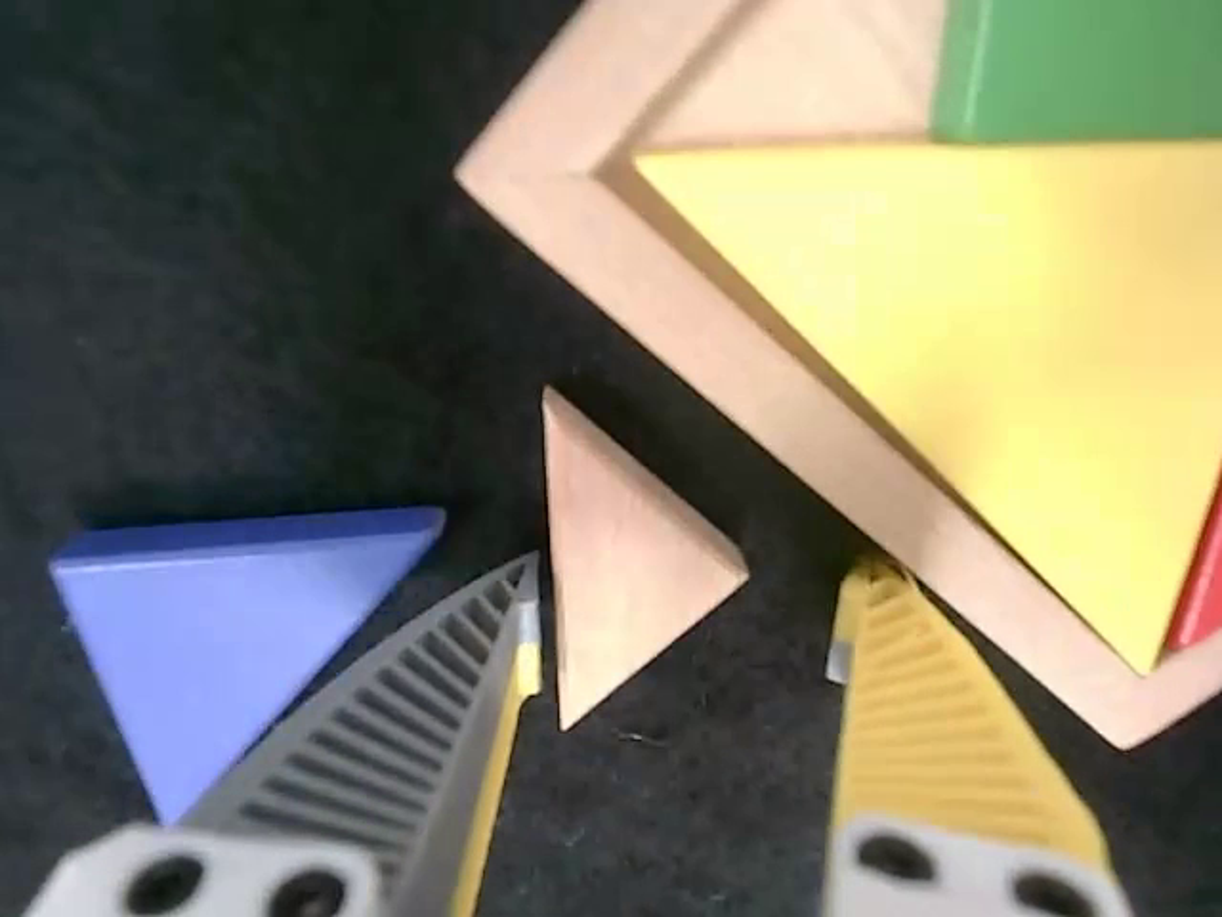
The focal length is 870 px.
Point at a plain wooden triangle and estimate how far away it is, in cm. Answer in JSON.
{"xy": [623, 564], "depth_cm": 10.4}
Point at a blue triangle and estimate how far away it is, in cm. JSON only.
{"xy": [220, 619], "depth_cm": 10.6}
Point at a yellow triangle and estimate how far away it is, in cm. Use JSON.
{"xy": [972, 325], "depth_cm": 9.7}
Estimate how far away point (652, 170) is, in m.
0.089
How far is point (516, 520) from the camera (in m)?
0.109
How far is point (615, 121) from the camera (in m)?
0.087
